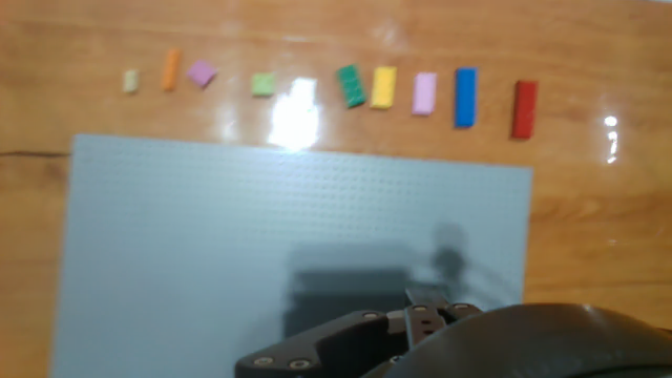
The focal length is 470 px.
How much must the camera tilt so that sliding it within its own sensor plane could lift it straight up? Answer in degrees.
85

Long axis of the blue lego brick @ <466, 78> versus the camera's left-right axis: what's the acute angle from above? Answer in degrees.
87

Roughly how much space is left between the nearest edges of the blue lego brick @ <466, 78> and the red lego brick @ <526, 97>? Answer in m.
0.035

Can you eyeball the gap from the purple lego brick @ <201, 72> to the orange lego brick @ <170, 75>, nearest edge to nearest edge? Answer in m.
0.010

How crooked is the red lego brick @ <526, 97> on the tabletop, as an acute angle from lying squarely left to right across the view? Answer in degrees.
86

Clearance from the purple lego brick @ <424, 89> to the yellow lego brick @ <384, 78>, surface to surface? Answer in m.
0.016

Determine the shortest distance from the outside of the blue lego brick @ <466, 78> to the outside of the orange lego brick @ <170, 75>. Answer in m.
0.230

